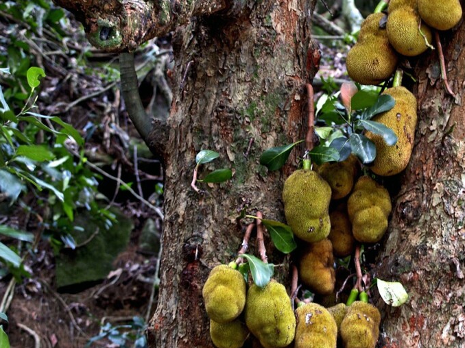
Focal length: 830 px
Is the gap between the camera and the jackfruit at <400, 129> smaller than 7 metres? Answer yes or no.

yes

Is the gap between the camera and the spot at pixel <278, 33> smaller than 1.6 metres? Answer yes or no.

no

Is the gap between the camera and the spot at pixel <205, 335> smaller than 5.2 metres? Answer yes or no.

yes

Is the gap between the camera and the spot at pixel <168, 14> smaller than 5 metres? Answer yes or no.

yes

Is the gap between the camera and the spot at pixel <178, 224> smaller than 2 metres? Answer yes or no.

no

